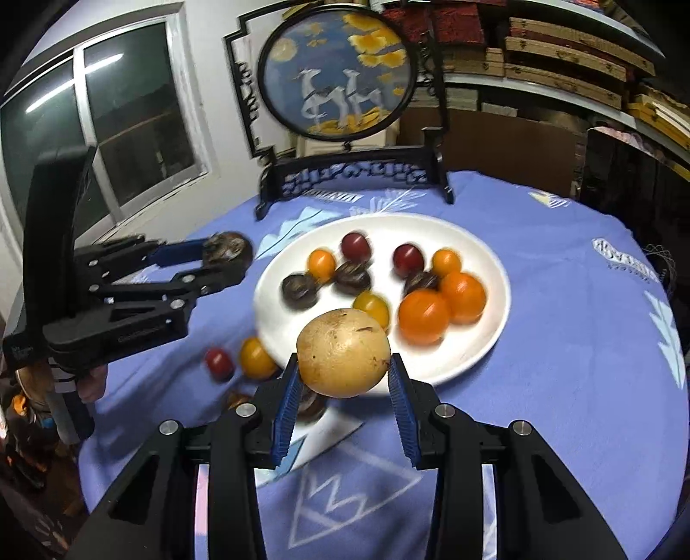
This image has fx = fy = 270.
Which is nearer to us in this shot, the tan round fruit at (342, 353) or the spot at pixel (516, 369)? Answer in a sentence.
The tan round fruit at (342, 353) is closer to the camera.
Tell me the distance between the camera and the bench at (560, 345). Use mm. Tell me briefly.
192 mm, roughly.
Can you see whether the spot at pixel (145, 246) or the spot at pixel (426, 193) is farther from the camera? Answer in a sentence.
The spot at pixel (426, 193) is the more distant one.
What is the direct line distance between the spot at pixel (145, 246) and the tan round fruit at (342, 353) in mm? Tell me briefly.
Somewhere around 169 mm.
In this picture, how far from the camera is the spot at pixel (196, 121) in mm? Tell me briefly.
1001 mm.
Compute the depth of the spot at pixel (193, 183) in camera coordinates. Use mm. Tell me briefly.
Depth: 1114 mm.
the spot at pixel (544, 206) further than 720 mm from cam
No.
